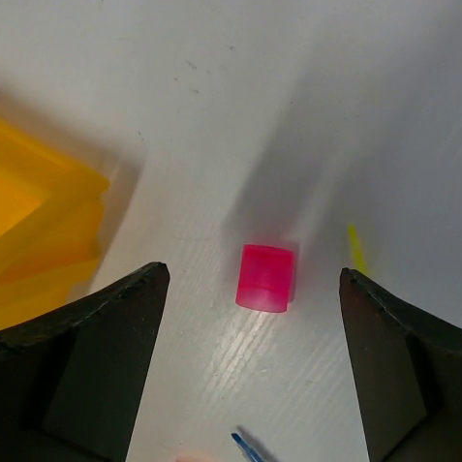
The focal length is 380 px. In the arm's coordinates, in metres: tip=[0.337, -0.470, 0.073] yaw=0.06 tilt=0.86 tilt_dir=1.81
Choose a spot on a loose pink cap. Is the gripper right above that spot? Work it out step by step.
Loose pink cap: pixel (264, 278)
Spot straight below the gripper: (270, 263)
Offset right in the image ≈ -0.002 m
Offset up in the image ≈ -0.007 m
Image right, in the arm's axes = (cos(yaw), sin(yaw)) = (cos(0.06), sin(0.06)) = (0.998, 0.060)
Image up, in the arm's axes = (-sin(yaw), cos(yaw)) = (-0.060, 0.998)
Move = offset right × image right + offset up × image up = -0.002 × (0.998, 0.060) + (-0.007) × (-0.060, 0.998) = (-0.002, -0.007) m
Goal = tip + move = (0.337, -0.470) + (-0.002, -0.007) = (0.335, -0.477) m
Length of the move = √((-0.002)² + (-0.007)²) = 0.007 m
Lined up (within 0.02 m)? 0.007 < 0.02, so yes
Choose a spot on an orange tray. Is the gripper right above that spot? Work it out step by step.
Orange tray: pixel (15, 231)
Spot straight below the gripper: (270, 263)
Offset right in the image ≈ -0.098 m
Offset up in the image ≈ 0.017 m
Image right, in the arm's axes = (cos(yaw), sin(yaw)) = (cos(0.06), sin(0.06)) = (0.998, 0.060)
Image up, in the arm's axes = (-sin(yaw), cos(yaw)) = (-0.060, 0.998)
Move = offset right × image right + offset up × image up = -0.098 × (0.998, 0.060) + 0.017 × (-0.060, 0.998) = (-0.099, 0.011) m
Goal = tip + move = (0.337, -0.470) + (-0.099, 0.011) = (0.238, -0.459) m
Length of the move = √((-0.099)² + 0.011²) = 0.100 m
Lined up (within 0.02 m)? 0.100 ≥ 0.02, so no
